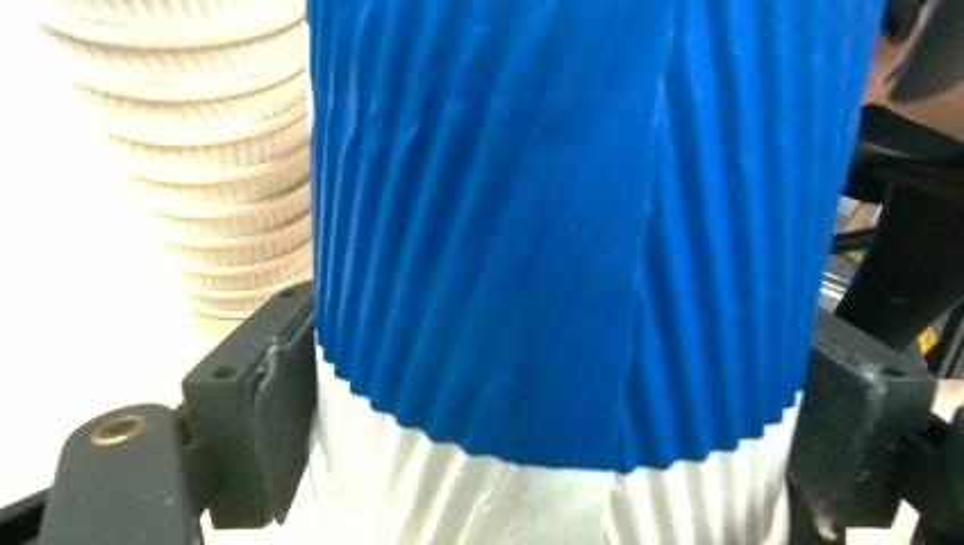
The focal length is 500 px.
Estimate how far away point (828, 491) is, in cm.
6.6
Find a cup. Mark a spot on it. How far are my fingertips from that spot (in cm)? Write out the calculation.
Where the fingertips would meet: pixel (524, 305), depth ≈ 11.4 cm
Cup: pixel (569, 228), depth ≈ 4.5 cm
Ahead = object depth - fingertip depth = 4.5 - 11.4 = -6.9 cm
Right of the fingertips ≈ -0.2 cm
Down from the fingertips ≈ -1.1 cm
Straight-line distance = sqrt(ahead^2 + right^2 + down^2) = sqrt((-6.9)^2 + (-0.2)^2 + (-1.1)^2) = 7.0 cm
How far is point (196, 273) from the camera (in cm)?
18.8
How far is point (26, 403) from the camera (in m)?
0.176
